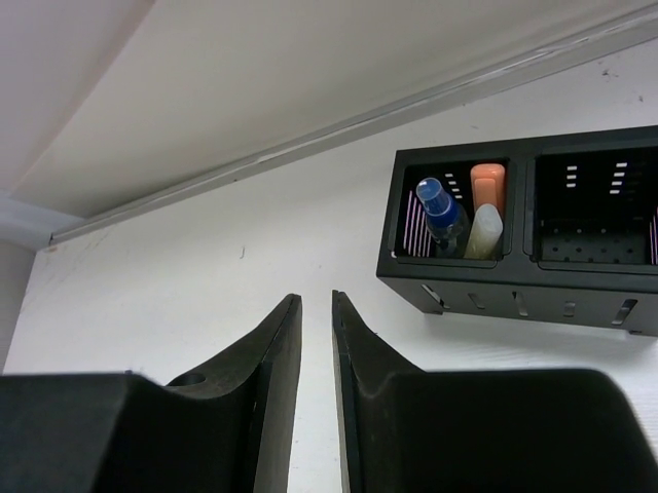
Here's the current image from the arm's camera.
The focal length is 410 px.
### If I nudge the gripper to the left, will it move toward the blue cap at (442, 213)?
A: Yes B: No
B

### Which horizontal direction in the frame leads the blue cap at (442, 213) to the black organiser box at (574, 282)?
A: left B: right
B

